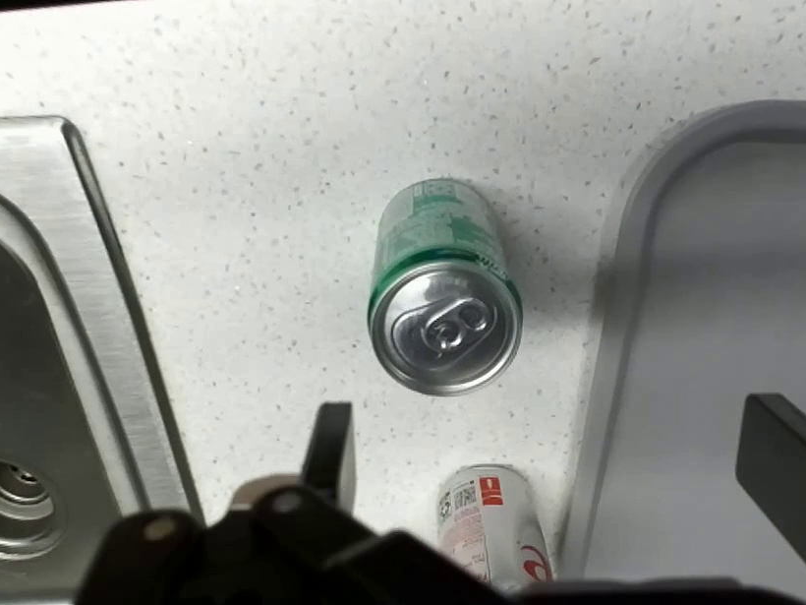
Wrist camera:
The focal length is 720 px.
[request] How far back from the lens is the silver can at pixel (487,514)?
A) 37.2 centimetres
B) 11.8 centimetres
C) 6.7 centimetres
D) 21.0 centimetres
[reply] A
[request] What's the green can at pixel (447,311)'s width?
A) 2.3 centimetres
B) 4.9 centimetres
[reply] B
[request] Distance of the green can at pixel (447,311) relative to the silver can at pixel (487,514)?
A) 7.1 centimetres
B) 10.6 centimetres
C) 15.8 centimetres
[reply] C
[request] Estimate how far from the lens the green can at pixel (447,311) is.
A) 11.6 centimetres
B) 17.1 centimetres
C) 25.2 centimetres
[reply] C
